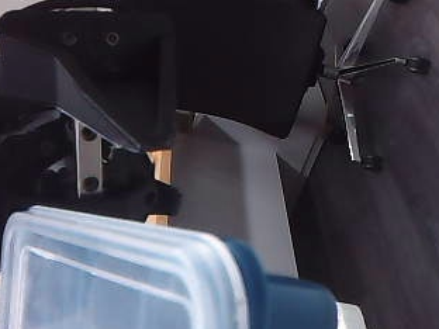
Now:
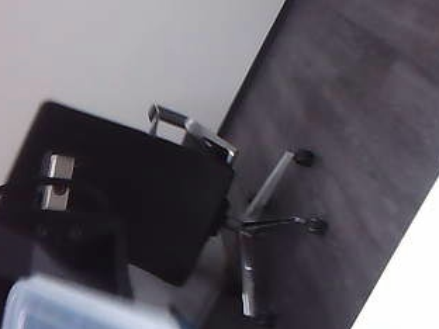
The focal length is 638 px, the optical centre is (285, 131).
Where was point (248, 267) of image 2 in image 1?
[349, 114]
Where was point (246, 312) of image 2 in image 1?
[353, 158]
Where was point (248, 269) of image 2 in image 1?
[349, 115]
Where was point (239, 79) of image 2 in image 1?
out of view
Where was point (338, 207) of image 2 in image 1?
out of view
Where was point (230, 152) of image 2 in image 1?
out of view
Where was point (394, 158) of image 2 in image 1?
out of view
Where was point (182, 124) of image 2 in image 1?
out of view
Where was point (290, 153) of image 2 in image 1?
out of view
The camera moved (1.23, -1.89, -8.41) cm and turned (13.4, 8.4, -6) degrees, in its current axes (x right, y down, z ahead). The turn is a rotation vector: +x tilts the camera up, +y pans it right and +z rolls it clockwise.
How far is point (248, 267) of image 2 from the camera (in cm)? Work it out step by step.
Same point in image 1: (349, 114)
Lens distortion: small
With the camera's turn undone = (349, 114) rotated by (-13.4, -8.4, 6) degrees = (249, 267)
Shift in x = 249 - 248 = 1 px, too small to triangulate
Depth by eye ≈ 261.8 cm
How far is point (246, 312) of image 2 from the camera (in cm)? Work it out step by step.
Same point in image 1: (353, 158)
Lens distortion: small
With the camera's turn undone = (353, 158) rotated by (-13.4, -8.4, 6) degrees = (248, 314)
Shift in x = 248 - 246 = 2 px, too small to triangulate
Depth by eye ≈ 246.3 cm
